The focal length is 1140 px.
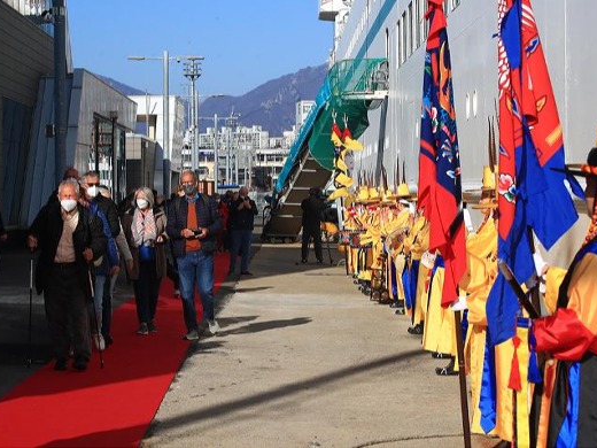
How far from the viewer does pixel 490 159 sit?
9.19 meters

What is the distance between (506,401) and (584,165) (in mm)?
2713

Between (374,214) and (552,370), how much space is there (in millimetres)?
14621

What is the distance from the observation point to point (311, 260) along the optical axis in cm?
3045

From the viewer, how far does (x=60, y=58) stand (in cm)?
1966

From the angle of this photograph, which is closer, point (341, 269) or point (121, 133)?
point (341, 269)

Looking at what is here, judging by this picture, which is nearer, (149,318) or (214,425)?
(214,425)

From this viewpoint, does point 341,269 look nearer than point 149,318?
No

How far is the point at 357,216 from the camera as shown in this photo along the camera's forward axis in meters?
23.2

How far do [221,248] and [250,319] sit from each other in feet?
59.9

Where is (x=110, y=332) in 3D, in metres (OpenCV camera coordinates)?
(-2.31, 1.34, 14.08)

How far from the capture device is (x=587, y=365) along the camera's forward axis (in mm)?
5160

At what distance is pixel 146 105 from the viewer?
7574 centimetres

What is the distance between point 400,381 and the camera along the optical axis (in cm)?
1069

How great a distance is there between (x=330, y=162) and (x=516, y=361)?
27.6 meters

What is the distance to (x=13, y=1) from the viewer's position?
105 feet

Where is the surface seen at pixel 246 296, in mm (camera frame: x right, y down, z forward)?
(-891, 1244, 19430)

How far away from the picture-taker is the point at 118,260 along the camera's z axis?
1232 cm

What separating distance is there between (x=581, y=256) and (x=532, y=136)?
1.35 metres

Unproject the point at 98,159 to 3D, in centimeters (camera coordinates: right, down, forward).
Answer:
(-624, -202, 3561)

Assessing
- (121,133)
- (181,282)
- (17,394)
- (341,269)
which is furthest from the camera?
(121,133)

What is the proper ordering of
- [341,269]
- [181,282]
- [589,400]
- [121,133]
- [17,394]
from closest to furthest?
[589,400]
[17,394]
[181,282]
[341,269]
[121,133]

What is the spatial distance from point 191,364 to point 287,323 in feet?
12.8
